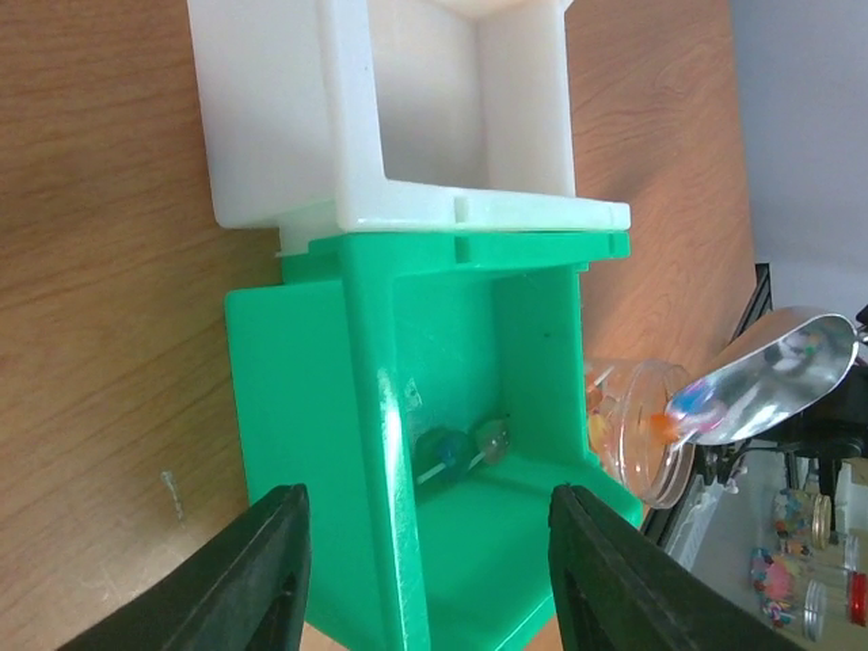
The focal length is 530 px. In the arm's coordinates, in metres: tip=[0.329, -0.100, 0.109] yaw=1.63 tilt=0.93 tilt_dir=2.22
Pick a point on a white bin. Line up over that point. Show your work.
White bin: at (357, 114)
Spot straight below the gripper: (194, 447)
Gap right in the picture ≈ -0.003 m
Gap up in the picture ≈ 0.078 m
Picture right, in the arm's axes = (cos(yaw), sin(yaw)) = (cos(1.63), sin(1.63)) = (-0.059, 0.998)
Picture up, in the arm's axes = (-sin(yaw), cos(yaw)) = (-0.998, -0.059)
Move = gap right × picture right + gap up × picture up = -0.003 × (-0.059, 0.998) + 0.078 × (-0.998, -0.059) = (-0.078, -0.008) m
New position = tip + move = (0.329, -0.100) + (-0.078, -0.008) = (0.251, -0.108) m
Length of the move = √((-0.078)² + (-0.008)²) = 0.078 m
Lined up before moving (within 0.02 m)? 0.078 ≥ 0.02, so no
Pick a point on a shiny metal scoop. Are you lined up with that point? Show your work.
Shiny metal scoop: at (794, 356)
Spot straight below the gripper: (194, 447)
Gap right in the picture ≈ 0.288 m
Gap up in the picture ≈ 0.024 m
Picture right, in the arm's axes = (cos(yaw), sin(yaw)) = (cos(1.63), sin(1.63)) = (-0.059, 0.998)
Picture up, in the arm's axes = (-sin(yaw), cos(yaw)) = (-0.998, -0.059)
Move = gap right × picture right + gap up × picture up = 0.288 × (-0.059, 0.998) + 0.024 × (-0.998, -0.059) = (-0.041, 0.286) m
New position = tip + move = (0.329, -0.100) + (-0.041, 0.286) = (0.288, 0.186) m
Length of the move = √((-0.041)² + 0.286²) = 0.289 m
Lined up (within 0.02 m)? 0.289 ≥ 0.02, so no
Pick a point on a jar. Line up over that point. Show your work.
Jar: at (625, 392)
Spot straight below the gripper: (194, 447)
Gap right in the picture ≈ 0.213 m
Gap up in the picture ≈ 0.005 m
Picture right, in the arm's axes = (cos(yaw), sin(yaw)) = (cos(1.63), sin(1.63)) = (-0.059, 0.998)
Picture up, in the arm's axes = (-sin(yaw), cos(yaw)) = (-0.998, -0.059)
Move = gap right × picture right + gap up × picture up = 0.213 × (-0.059, 0.998) + 0.005 × (-0.998, -0.059) = (-0.018, 0.212) m
New position = tip + move = (0.329, -0.100) + (-0.018, 0.212) = (0.311, 0.112) m
Length of the move = √((-0.018)² + 0.212²) = 0.213 m
Lined up before moving (within 0.02 m)? 0.213 ≥ 0.02, so no
